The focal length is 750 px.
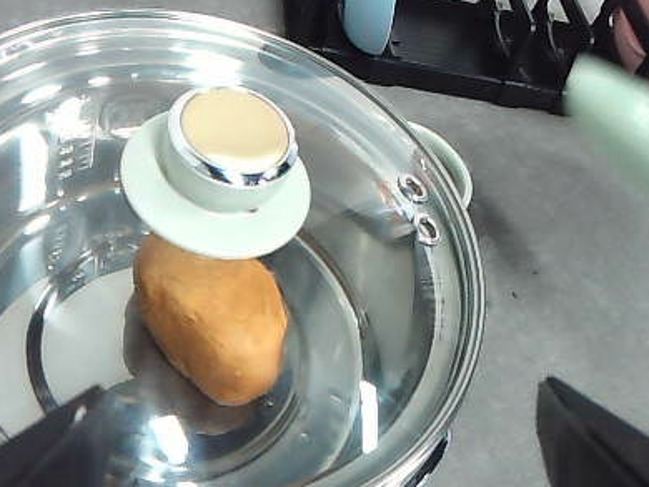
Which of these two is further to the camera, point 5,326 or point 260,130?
point 5,326

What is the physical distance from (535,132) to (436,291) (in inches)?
14.14

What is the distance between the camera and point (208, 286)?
1.088 ft

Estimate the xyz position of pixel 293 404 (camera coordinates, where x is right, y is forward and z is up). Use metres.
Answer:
(-0.015, 0.383, -0.081)

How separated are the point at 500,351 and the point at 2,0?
0.433m

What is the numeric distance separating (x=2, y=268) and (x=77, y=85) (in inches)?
3.56

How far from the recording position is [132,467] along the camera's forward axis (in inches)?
13.99

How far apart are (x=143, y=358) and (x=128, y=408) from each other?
27 mm

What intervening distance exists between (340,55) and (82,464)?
513mm

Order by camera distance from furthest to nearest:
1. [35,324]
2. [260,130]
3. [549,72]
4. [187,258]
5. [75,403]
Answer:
[549,72] → [35,324] → [187,258] → [260,130] → [75,403]

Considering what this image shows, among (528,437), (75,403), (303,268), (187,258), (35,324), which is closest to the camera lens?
(75,403)

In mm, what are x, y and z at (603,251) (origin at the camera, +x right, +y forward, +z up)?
(213, 577, -6)

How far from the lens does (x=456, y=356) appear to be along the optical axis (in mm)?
310

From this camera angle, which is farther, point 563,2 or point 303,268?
point 563,2

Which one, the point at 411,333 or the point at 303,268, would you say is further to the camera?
the point at 303,268

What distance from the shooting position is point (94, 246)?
39.5 centimetres

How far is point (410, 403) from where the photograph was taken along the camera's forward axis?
0.991 ft

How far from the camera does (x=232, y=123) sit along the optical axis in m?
0.263

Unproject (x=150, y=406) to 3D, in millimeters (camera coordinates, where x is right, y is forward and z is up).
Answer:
(-85, 376, -80)

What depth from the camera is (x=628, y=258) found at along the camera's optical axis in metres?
0.581

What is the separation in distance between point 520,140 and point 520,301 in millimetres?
169

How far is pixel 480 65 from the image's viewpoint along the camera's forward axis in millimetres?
663

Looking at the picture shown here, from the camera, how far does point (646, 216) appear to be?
0.618 meters
